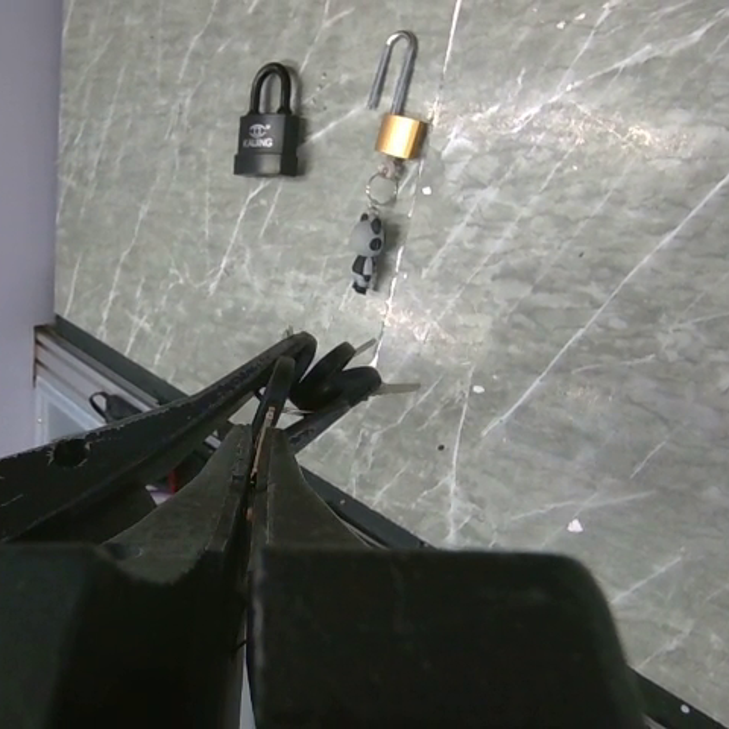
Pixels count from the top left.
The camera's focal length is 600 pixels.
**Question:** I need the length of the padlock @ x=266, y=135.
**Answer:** 91 mm

